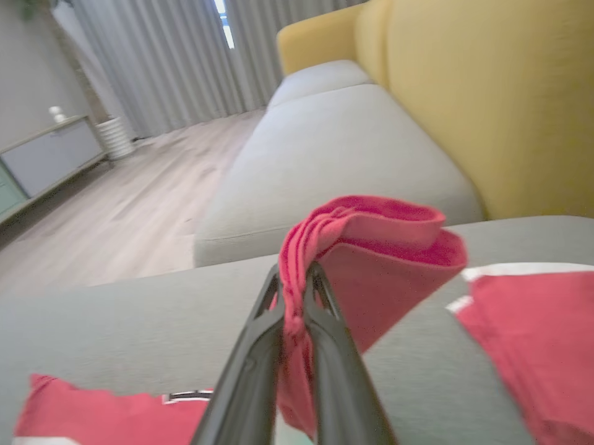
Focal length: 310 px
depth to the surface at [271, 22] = 3096mm
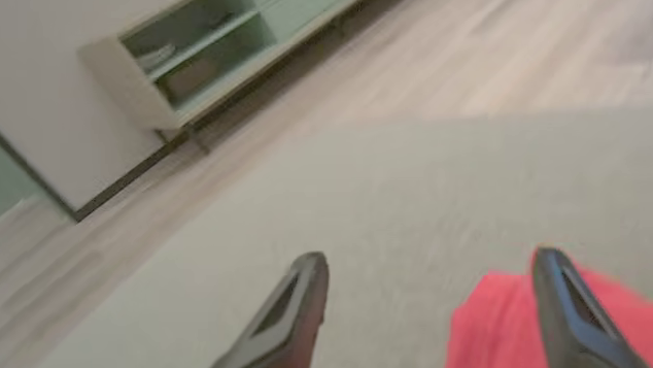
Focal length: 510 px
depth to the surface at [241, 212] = 489mm
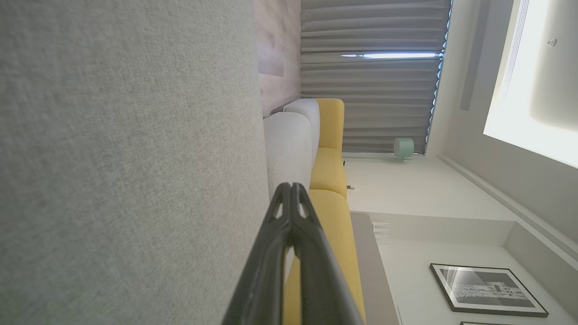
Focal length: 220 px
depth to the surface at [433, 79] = 3148mm
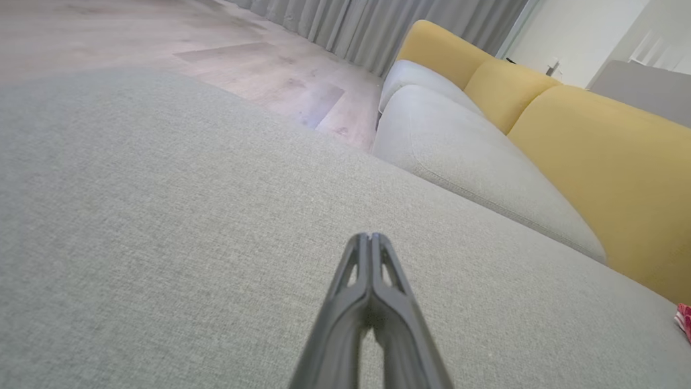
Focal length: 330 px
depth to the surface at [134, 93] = 349mm
